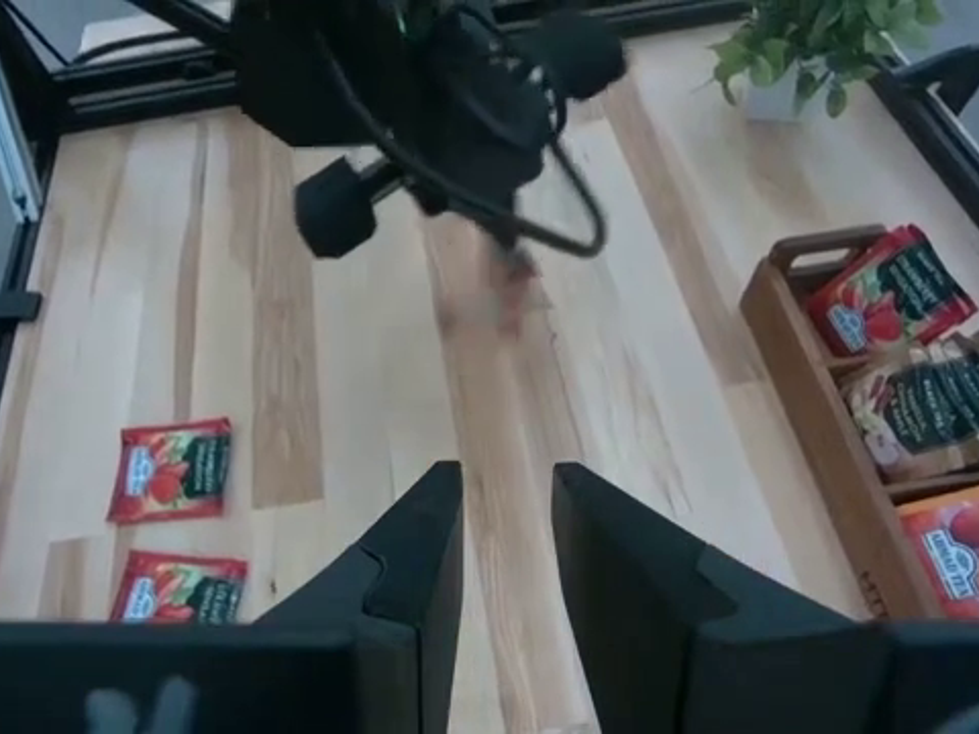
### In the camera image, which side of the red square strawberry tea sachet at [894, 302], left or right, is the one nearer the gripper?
left

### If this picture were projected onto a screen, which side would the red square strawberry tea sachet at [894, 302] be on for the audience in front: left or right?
right

